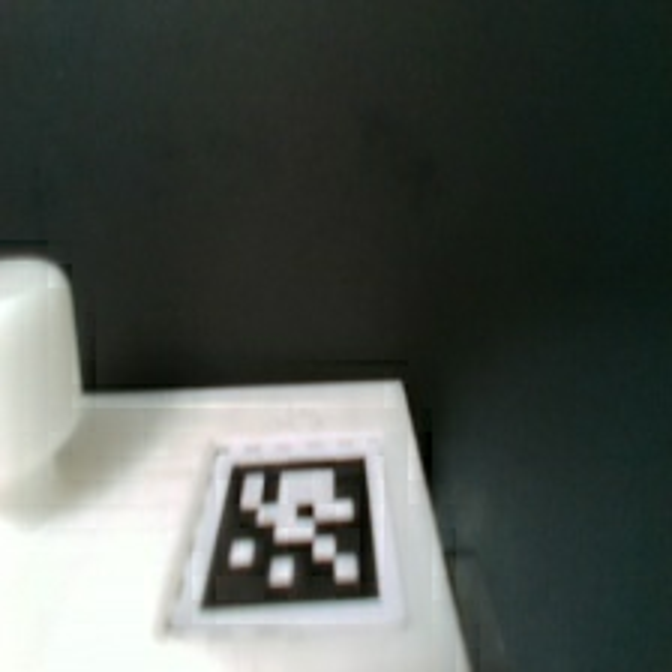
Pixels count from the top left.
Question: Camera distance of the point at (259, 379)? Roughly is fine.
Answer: I'd estimate 9 cm.

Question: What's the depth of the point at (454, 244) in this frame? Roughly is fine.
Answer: About 9 cm from the camera.

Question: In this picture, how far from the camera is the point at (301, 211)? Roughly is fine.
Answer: 9 cm from the camera.

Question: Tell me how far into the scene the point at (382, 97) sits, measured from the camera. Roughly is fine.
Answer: Approximately 8 cm.

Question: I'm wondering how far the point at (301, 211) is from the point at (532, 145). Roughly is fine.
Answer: Roughly 4 cm.

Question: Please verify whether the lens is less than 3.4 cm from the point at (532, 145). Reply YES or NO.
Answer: NO

